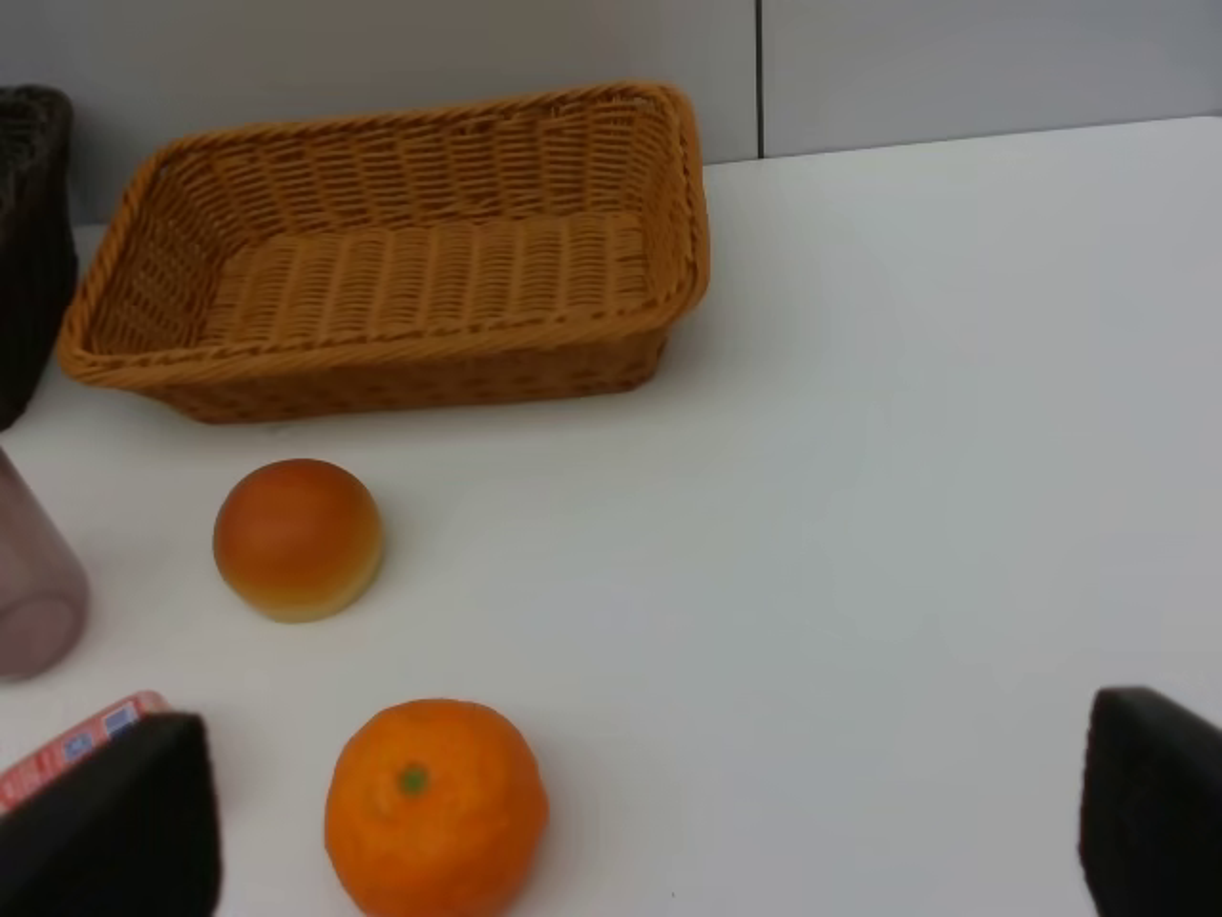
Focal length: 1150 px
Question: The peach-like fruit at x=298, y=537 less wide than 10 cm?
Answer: Yes.

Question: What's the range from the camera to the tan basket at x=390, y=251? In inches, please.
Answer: 25.1 in.

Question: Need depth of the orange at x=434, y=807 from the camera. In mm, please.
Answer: 357 mm.

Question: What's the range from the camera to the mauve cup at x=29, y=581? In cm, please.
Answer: 45.3 cm.

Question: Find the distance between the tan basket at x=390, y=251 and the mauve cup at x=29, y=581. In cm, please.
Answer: 26.8 cm.

